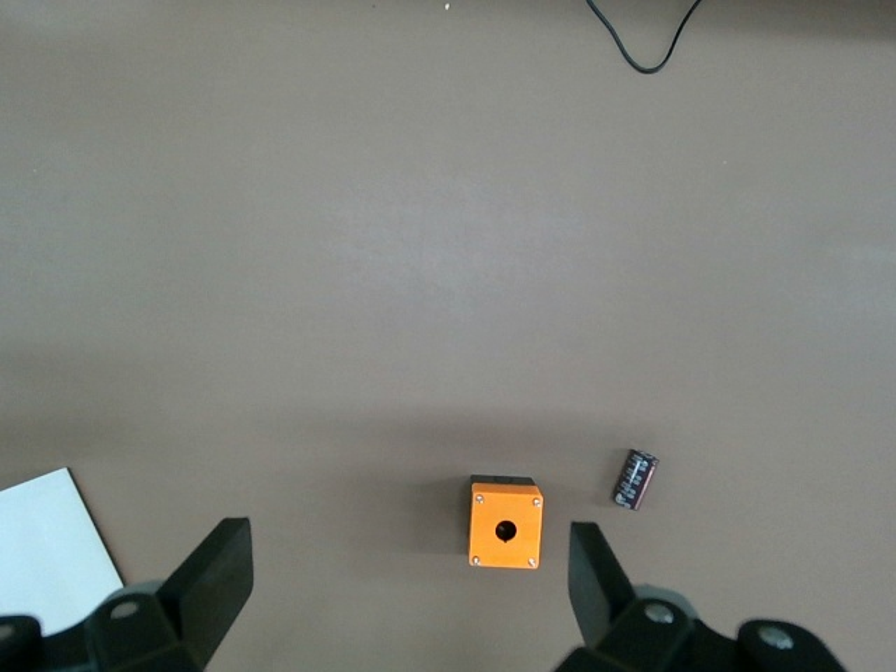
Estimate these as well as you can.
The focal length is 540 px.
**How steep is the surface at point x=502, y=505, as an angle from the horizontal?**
3°

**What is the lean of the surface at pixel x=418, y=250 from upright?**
90°

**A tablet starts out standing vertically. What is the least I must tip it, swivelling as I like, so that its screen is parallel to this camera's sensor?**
87°

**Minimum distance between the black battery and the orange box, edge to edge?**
9.3 cm

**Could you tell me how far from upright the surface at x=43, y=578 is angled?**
0°

